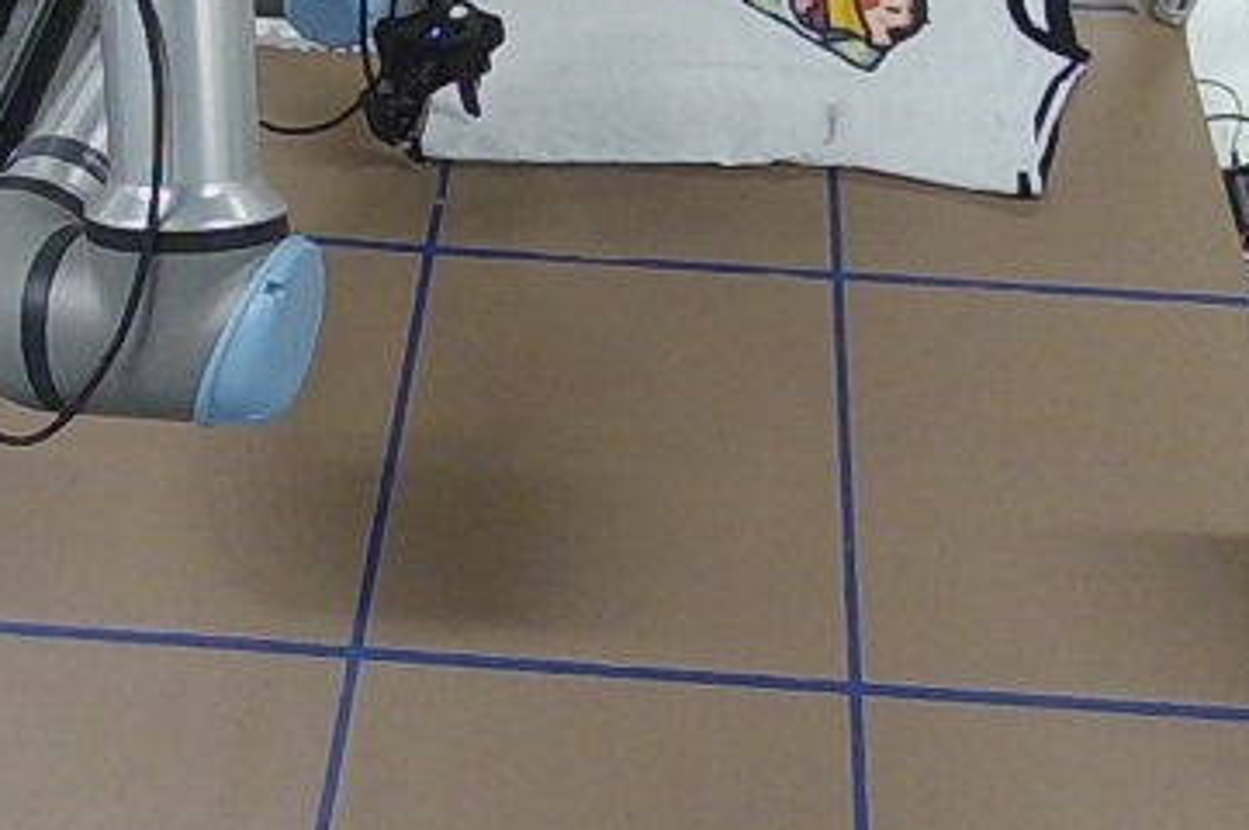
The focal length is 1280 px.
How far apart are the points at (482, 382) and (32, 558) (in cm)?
40.5
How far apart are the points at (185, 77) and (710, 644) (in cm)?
60.5
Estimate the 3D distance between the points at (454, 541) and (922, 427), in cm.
42.5
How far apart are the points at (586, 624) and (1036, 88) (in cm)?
76.7
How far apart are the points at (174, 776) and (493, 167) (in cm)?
64.0
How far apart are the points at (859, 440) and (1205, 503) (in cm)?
29.7
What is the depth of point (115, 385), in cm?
73.8
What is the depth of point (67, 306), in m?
0.730
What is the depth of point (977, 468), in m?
1.120
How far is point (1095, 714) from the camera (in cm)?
99.7
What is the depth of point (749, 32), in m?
1.429
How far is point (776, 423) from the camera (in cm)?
114.5
